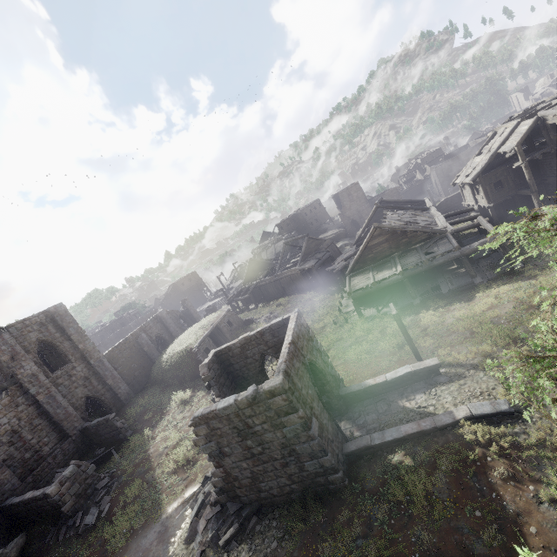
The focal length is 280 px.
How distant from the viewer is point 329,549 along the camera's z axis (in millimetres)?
8375

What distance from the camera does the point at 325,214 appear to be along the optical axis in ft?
237

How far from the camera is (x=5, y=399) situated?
19.0m

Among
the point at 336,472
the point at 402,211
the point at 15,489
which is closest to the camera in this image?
the point at 336,472

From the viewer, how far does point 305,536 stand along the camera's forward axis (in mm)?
9250

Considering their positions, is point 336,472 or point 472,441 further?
point 336,472

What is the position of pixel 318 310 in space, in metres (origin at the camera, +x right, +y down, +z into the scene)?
(4.14, 3.25, 28.50)

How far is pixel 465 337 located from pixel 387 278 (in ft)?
27.3

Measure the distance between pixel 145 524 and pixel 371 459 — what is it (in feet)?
37.8

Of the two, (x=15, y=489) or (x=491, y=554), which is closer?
(x=491, y=554)

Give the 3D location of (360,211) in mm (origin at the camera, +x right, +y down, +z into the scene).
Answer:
(16187, -13104, 54812)

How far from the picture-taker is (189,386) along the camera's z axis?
24.6 m

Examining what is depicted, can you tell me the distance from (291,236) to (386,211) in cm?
3087

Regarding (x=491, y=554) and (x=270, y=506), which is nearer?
(x=491, y=554)

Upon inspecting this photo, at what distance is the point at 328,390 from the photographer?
13461mm

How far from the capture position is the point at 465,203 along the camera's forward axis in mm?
32625

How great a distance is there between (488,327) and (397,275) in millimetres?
9557

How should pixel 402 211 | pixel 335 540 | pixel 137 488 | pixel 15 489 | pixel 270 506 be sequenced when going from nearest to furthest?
1. pixel 335 540
2. pixel 270 506
3. pixel 137 488
4. pixel 15 489
5. pixel 402 211

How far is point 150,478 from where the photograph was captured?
16.3 metres

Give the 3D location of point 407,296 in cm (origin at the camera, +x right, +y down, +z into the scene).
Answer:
(1074, 148, 2314)

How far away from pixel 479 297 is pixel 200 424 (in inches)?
730

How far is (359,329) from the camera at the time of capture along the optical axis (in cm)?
2203

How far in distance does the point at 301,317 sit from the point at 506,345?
9284 millimetres
